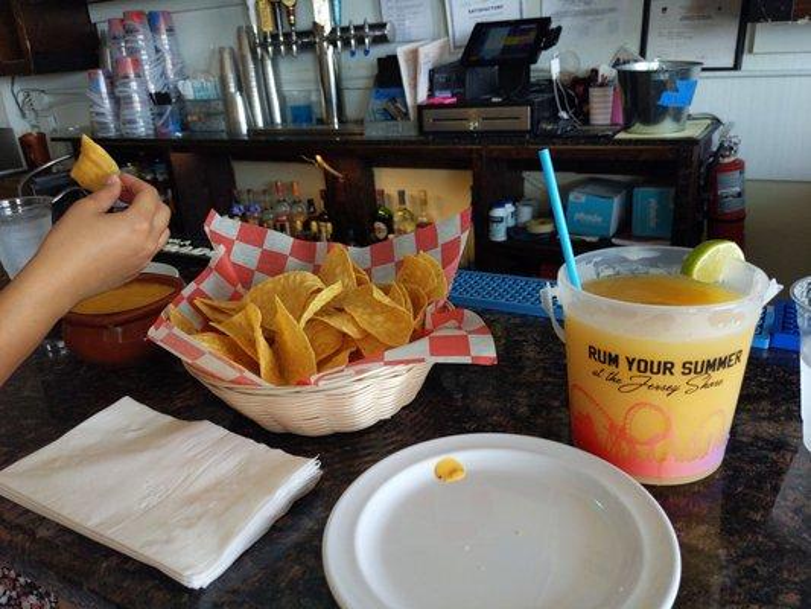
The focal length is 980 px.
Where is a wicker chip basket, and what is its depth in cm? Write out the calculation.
Location: (324, 399)
Endpoints: (200, 381), (419, 390)
Size in pixels = sqrt((419 - 200)^2 + (390 - 381)^2) = 219 px
True size ≈ 15.5 cm
Depth = focal length * true size / size in pixels = 980 * 15.5 / 219 = 69.4 cm
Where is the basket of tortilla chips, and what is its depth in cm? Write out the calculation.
Location: (323, 323)
Endpoints: (149, 335), (478, 317)
Size in pixels = sqrt((478 - 149)^2 + (335 - 317)^2) = 329 px
True size ≈ 24.5 cm
Depth = focal length * true size / size in pixels = 980 * 24.5 / 329 = 73.0 cm
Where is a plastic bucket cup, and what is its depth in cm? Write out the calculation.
Location: (655, 366)
Endpoints: (642, 247), (667, 481)
Size in pixels = sqrt((667 - 642)^2 + (481 - 247)^2) = 235 px
True size ≈ 15.2 cm
Depth = focal length * true size / size in pixels = 980 * 15.2 / 235 = 63.4 cm
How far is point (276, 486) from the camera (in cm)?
63.4
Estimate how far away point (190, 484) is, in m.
0.644
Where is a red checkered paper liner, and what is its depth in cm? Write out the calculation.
Location: (295, 255)
Endpoints: (183, 291), (484, 325)
Size in pixels = sqrt((484 - 183)^2 + (325 - 291)^2) = 303 px
True size ≈ 25.4 cm
Depth = focal length * true size / size in pixels = 980 * 25.4 / 303 = 82.2 cm
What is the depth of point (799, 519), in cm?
62.0
